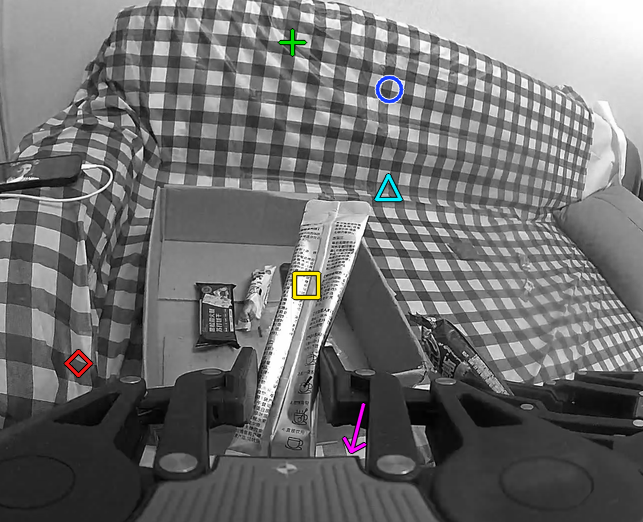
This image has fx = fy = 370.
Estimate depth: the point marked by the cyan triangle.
The depth is 0.909 metres.
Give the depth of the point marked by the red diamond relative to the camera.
0.316 metres, roughly.
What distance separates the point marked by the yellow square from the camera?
Approximately 0.149 metres.
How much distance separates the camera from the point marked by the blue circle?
Close to 0.795 metres.
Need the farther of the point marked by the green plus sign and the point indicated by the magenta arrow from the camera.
It would be the point marked by the green plus sign.
